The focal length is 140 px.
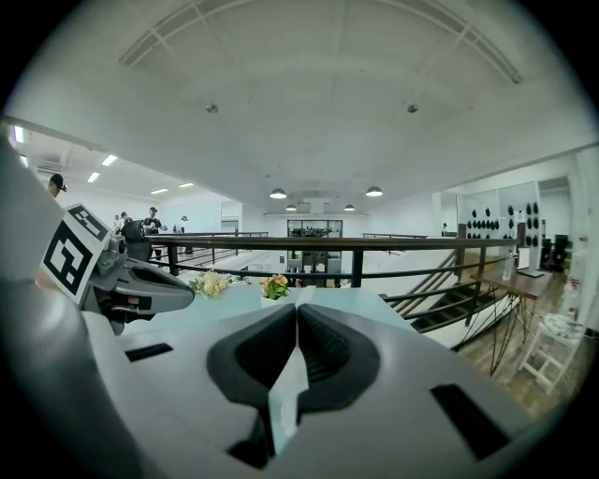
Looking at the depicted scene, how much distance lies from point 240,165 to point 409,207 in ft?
18.075

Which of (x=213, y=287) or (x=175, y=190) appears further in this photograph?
(x=175, y=190)

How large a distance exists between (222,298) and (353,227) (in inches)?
270.32

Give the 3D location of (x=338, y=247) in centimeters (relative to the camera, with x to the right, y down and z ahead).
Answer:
(21.3, 6.1, 78.7)

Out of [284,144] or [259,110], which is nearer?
[259,110]

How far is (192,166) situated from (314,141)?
2973 millimetres

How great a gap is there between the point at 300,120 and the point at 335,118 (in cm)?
71.9

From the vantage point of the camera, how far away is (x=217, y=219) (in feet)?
16.845

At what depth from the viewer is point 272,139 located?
3054mm

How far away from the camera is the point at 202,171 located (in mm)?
2855

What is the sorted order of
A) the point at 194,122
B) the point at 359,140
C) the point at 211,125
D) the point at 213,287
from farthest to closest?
the point at 359,140 → the point at 211,125 → the point at 194,122 → the point at 213,287

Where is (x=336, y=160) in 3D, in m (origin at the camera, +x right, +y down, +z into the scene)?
(1.078, -2.329, 3.925)

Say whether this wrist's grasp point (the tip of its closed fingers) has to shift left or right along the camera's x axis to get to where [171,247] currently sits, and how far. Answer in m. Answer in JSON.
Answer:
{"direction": "left", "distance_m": 1.022}

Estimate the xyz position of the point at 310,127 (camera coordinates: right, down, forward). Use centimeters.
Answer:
(20.5, -242.6, 267.3)

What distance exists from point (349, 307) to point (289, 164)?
4554 millimetres

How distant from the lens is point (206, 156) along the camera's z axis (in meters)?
2.721

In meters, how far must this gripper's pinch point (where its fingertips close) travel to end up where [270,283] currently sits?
0.386

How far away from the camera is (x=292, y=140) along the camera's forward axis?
3.121 meters

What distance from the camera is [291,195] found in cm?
655.3

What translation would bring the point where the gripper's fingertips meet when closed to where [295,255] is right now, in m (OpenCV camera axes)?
(-0.326, 1.053, 8.002)

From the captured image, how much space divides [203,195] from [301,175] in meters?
4.017

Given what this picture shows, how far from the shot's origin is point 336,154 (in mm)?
3649

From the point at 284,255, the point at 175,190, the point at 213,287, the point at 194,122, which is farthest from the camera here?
the point at 284,255

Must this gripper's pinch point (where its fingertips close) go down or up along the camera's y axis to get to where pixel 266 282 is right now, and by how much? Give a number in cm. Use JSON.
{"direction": "down", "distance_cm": 10.8}

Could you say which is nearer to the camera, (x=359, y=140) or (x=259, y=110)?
(x=259, y=110)

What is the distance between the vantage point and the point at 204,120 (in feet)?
6.720

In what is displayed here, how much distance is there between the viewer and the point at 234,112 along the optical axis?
6.825ft
